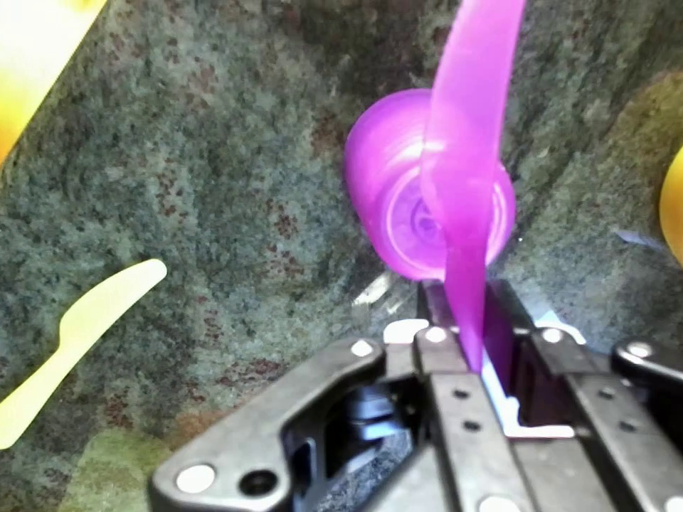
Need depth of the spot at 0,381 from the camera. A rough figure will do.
0.33 metres
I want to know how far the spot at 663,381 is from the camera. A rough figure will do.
0.11 metres
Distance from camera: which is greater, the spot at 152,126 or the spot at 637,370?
the spot at 152,126
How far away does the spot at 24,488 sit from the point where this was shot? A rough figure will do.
0.36 metres
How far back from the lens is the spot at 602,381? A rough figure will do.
0.10 metres
